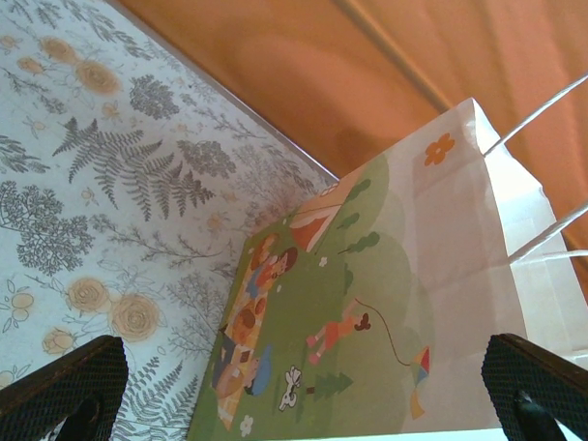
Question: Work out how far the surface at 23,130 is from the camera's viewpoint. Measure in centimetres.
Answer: 32 centimetres

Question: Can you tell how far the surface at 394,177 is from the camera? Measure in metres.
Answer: 0.28 metres

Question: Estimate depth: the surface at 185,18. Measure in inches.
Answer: 19 inches

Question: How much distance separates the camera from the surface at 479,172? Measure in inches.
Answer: 8 inches

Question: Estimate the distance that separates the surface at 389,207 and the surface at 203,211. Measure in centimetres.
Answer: 22 centimetres

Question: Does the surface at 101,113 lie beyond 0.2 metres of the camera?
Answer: yes

